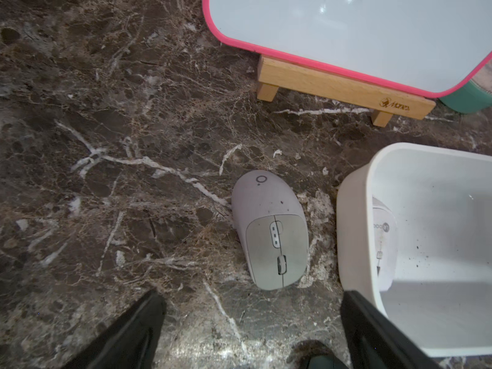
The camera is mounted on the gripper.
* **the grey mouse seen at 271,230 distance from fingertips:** 8.6cm
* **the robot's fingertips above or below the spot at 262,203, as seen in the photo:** below
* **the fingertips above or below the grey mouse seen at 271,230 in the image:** below
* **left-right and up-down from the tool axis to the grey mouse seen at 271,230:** right by 1.6cm, down by 2.6cm
